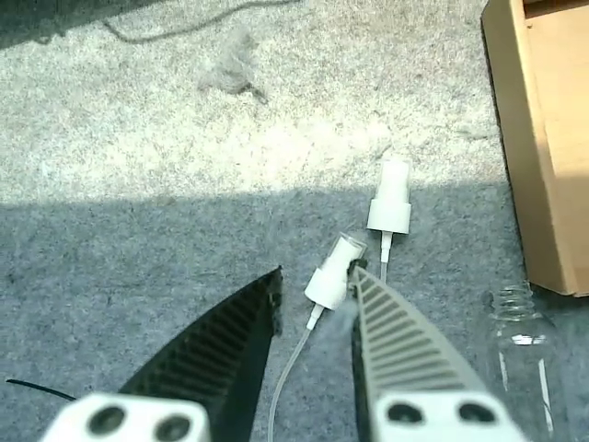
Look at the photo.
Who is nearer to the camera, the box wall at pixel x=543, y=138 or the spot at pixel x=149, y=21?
The box wall at pixel x=543, y=138 is closest.

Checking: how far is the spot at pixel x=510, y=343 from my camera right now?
It's 23.5cm away.

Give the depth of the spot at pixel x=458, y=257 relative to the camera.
Depth: 23.6cm.

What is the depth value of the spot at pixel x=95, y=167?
It's roughly 26.1cm from the lens.

